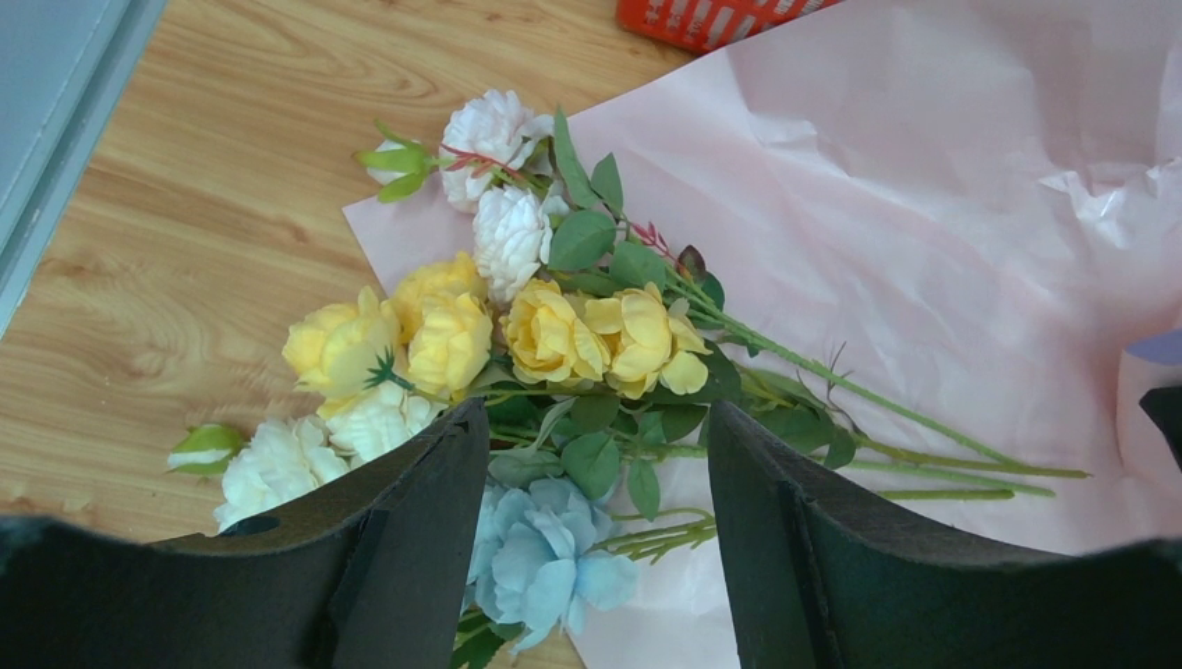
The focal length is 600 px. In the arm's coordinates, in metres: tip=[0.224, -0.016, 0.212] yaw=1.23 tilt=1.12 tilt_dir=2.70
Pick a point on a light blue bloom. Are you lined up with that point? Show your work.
Light blue bloom: pixel (540, 574)
Going straight down, the gripper lands at: (534, 441)
Error right in the image ≈ 0.002 m
Error up in the image ≈ -0.058 m
Image right, in the arm's axes = (cos(yaw), sin(yaw)) = (cos(1.23), sin(1.23)) = (0.334, 0.942)
Image up, in the arm's axes = (-sin(yaw), cos(yaw)) = (-0.942, 0.334)
Move = error right · image right + error up · image up = 0.002 · (0.334, 0.942) + (-0.058) · (-0.942, 0.334) = (0.055, -0.017) m
Goal = tip + move = (0.224, -0.016) + (0.055, -0.017) = (0.279, -0.033) m
Distance to move = √(0.055² + (-0.017)²) = 0.058 m
Lined up (within 0.02 m)? 0.058 ≥ 0.02, so no
